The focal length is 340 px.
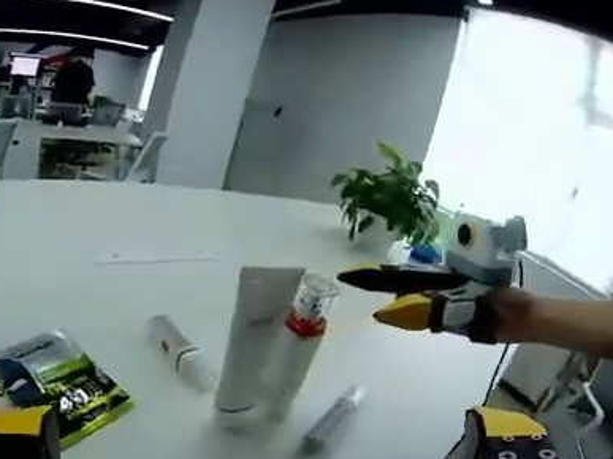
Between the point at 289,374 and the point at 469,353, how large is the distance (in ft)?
1.684

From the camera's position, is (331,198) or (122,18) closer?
(331,198)

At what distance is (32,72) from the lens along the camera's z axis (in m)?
3.177

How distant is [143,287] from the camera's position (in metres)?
0.496

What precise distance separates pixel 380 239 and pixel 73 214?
92.6cm

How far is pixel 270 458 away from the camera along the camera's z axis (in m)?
0.277

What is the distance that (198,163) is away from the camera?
307.3cm

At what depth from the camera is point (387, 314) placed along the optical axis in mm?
271

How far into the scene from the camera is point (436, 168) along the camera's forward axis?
99.65 inches

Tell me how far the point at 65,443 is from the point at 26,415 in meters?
0.219

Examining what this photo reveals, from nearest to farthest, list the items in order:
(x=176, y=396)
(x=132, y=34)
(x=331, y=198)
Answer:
(x=176, y=396)
(x=331, y=198)
(x=132, y=34)

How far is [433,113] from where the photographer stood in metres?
2.538

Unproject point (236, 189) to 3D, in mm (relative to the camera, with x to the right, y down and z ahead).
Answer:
(-860, -512, 4100)

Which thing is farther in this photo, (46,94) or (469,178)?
(46,94)

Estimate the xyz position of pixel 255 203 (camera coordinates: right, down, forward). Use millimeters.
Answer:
(-198, -104, 1304)

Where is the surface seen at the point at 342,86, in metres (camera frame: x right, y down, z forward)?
(0.393, -1.439, 3.142)

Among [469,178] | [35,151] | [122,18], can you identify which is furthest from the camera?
[122,18]

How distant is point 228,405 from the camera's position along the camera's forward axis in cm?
28.2

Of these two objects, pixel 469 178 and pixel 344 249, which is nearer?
pixel 344 249

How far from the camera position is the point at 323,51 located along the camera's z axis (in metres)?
3.316

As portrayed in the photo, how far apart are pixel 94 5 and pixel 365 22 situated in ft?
13.187

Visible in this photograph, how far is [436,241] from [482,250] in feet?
3.669

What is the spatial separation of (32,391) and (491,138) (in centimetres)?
275.8
